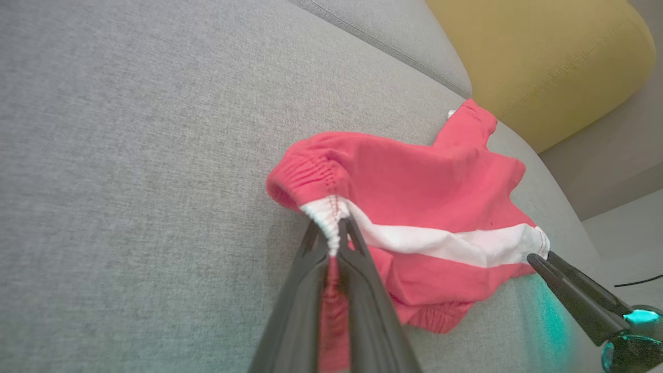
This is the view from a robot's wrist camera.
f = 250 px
Input: Give the depth of the surface at (86, 189) relative to the camera. Use cm. Roughly is fine. Format: JSON
Output: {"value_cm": 11}
Input: I'd like the distance from the camera to the yellow cushion located at (544, 62). Use cm. Roughly is fine. Format: JSON
Output: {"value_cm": 59}
Input: Say the depth of the surface at (199, 245). Use cm. Roughly is fine. Format: JSON
Output: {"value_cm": 12}
Input: For the surface at (425, 275) and the surface at (532, 160), whose distance to the camera is larger? Format: JSON
Output: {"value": "surface at (532, 160)"}
Input: Please tell me the depth of the surface at (485, 73) as seen from the camera. Use cm. Roughly is fine. Format: JSON
Output: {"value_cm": 71}
Input: Measured from the camera, is the surface at (418, 329) farther than the surface at (404, 80)? Format: JSON
Output: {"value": false}
